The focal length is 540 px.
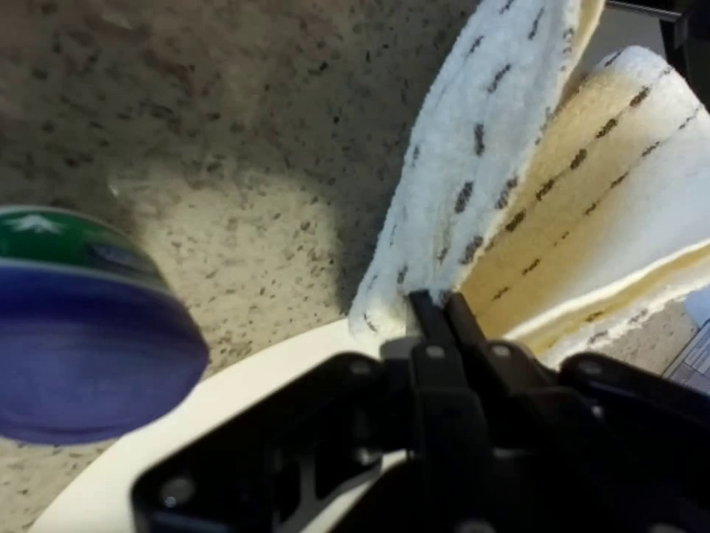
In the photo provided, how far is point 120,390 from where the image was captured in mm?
133

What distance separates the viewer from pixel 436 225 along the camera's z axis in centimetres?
16.8

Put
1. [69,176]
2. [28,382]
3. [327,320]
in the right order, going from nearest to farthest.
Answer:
[28,382] → [69,176] → [327,320]

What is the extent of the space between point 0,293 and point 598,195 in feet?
0.69

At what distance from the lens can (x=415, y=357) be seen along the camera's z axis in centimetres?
12.5

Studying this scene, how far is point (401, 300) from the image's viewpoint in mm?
181

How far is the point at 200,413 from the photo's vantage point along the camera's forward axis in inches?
9.42

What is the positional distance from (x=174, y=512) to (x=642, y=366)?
1.952ft

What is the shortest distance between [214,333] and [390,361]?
10.7 centimetres

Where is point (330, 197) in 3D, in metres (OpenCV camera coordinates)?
(-0.010, -0.027, 0.212)

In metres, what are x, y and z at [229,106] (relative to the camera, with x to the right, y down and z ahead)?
(-0.039, -0.050, 0.168)

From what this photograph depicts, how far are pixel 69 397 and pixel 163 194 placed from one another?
72mm

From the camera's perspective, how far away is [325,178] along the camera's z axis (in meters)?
0.20

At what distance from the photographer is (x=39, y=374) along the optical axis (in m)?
0.12

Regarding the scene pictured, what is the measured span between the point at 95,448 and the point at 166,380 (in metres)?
0.10

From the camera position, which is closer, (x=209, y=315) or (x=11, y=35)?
(x=11, y=35)

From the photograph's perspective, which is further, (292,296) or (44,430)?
(292,296)

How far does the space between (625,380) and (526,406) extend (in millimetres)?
29

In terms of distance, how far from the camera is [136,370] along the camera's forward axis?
13.3 centimetres

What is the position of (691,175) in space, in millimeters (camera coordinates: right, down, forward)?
(131, -35, 217)

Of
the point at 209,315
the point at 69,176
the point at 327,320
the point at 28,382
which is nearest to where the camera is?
the point at 28,382

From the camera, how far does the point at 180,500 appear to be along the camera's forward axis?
0.08 metres

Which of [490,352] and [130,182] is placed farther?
[130,182]
